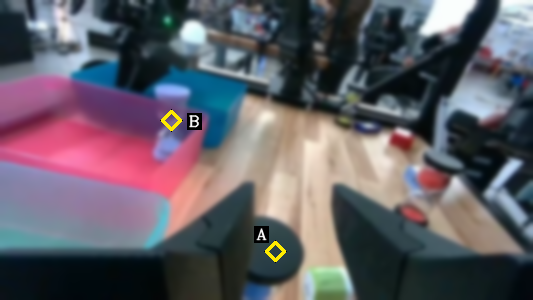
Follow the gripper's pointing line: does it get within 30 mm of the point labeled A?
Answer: No.
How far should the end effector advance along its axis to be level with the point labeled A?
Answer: Roughly 31 mm.
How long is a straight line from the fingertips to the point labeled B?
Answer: Roughly 301 mm.
